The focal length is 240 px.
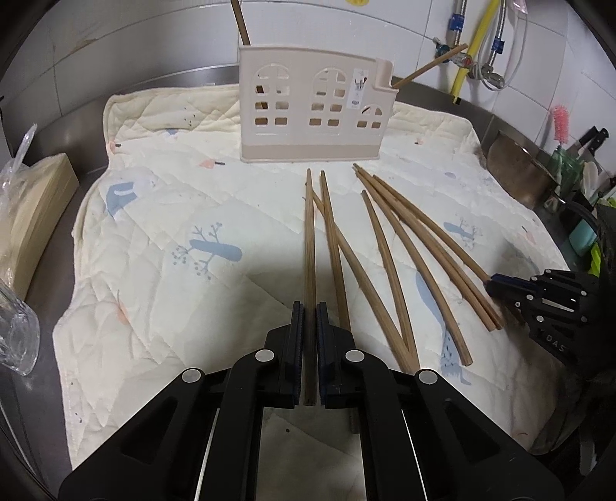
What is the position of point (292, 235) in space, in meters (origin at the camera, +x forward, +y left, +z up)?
(0.200, 0.015, 0.011)

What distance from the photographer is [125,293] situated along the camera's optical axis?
0.14 meters

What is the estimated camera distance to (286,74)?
0.19 meters

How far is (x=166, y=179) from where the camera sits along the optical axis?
0.23 metres

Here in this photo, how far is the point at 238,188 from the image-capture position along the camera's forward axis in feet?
0.77

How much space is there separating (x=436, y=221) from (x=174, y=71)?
41.4 centimetres

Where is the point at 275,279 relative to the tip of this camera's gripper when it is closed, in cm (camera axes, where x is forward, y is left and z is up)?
(4.0, 2.5, 1.3)

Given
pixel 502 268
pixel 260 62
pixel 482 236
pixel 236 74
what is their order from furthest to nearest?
pixel 236 74 → pixel 482 236 → pixel 502 268 → pixel 260 62

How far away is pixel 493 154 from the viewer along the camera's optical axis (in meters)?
0.35

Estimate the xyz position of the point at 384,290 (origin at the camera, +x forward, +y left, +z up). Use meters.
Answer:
(0.174, -0.057, -0.032)

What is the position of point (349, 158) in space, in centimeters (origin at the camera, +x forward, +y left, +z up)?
(29.4, -5.1, 11.9)

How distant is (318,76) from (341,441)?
1.004ft

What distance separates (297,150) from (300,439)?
28.0 cm

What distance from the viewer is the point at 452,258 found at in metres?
0.20

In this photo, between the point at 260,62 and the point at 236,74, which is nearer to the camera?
the point at 260,62

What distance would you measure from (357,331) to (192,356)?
0.360ft

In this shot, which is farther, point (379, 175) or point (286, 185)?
point (379, 175)

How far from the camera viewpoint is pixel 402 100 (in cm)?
36.0

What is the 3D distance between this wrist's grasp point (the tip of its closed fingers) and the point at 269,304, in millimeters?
38

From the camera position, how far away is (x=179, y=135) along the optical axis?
270 millimetres

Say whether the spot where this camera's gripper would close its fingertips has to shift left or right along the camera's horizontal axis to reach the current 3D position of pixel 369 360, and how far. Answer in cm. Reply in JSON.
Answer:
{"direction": "right", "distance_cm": 2.0}

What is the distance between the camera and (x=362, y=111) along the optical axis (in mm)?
246

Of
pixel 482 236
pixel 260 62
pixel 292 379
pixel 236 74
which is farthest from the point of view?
pixel 236 74

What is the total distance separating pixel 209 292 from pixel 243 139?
0.604 ft

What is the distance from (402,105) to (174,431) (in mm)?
496

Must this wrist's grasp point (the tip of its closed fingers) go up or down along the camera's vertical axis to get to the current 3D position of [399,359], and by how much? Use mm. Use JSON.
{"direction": "down", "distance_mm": 39}

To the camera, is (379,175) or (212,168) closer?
(212,168)
